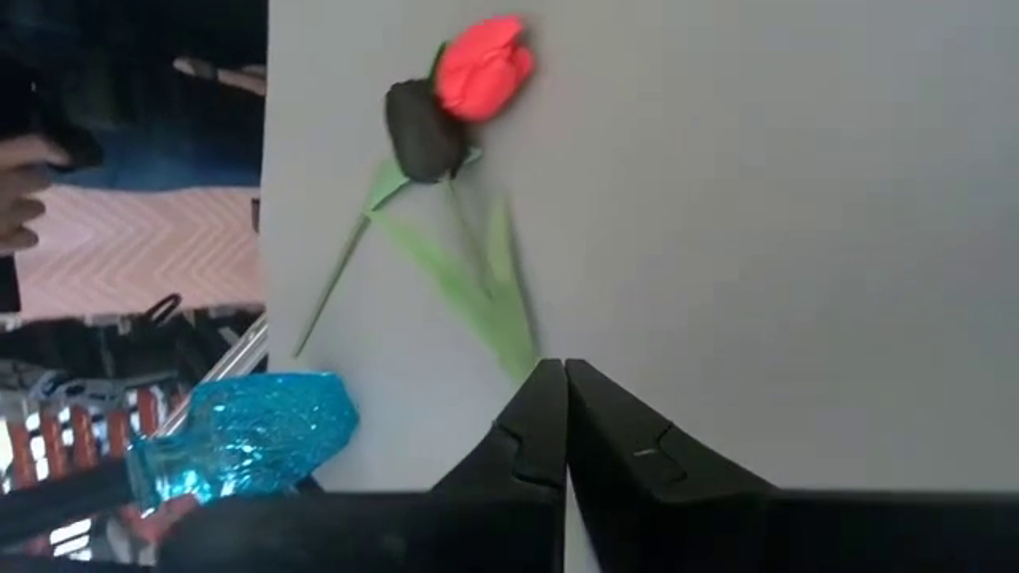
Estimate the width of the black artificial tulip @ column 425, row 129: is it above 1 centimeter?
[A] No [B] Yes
B

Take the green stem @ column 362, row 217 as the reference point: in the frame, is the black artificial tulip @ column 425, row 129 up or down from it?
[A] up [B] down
A

